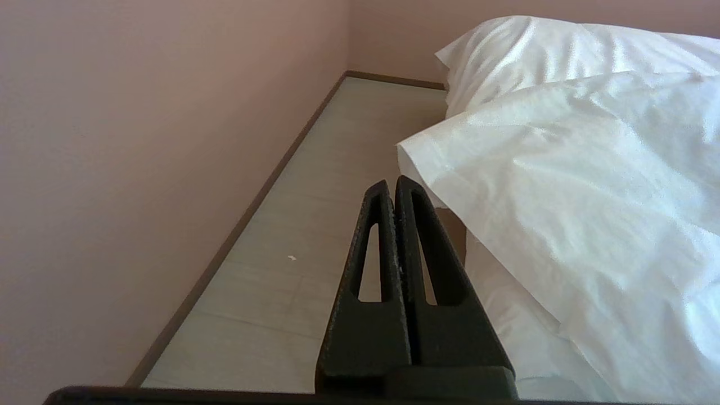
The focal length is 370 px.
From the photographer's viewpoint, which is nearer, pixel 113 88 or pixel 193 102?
pixel 113 88

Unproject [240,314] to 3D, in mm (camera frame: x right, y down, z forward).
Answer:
(-338, 299, 1032)

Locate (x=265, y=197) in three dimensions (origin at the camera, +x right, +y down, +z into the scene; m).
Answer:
(-0.369, -0.043, 1.431)

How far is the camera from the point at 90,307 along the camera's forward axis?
27.45 inches

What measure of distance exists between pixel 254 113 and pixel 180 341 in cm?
73.2

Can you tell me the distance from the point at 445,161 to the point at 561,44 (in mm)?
923

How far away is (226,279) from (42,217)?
1.953ft

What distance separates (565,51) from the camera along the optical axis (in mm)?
1129

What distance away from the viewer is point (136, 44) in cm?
68.4

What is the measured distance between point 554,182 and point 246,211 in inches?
41.59

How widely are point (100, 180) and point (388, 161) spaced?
1187 millimetres

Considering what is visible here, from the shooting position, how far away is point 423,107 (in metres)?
2.140

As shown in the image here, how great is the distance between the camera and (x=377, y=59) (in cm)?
244.0

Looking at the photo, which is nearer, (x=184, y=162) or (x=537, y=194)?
(x=537, y=194)

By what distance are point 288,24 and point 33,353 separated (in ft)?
4.057

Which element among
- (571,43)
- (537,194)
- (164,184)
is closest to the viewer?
(537,194)

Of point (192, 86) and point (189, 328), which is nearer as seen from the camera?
point (192, 86)

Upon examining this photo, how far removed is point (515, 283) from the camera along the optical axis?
1.593ft

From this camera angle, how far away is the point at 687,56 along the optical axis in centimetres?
119.0

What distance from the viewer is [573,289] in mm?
389

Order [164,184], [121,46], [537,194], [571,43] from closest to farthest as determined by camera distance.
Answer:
[537,194]
[121,46]
[164,184]
[571,43]

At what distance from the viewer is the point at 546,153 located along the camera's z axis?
52.7 centimetres

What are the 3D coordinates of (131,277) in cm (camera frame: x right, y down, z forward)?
(-49.7, 14.9, 79.2)
